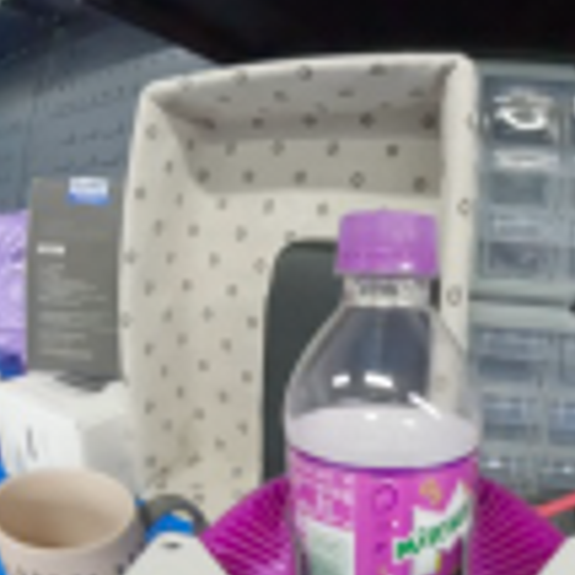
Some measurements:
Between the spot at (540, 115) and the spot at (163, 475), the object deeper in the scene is the spot at (163, 475).
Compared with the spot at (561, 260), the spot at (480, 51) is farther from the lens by 13.1 cm.
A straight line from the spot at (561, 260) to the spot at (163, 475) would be 37.4 cm long.
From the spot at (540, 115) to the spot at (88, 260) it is 41.2 cm.
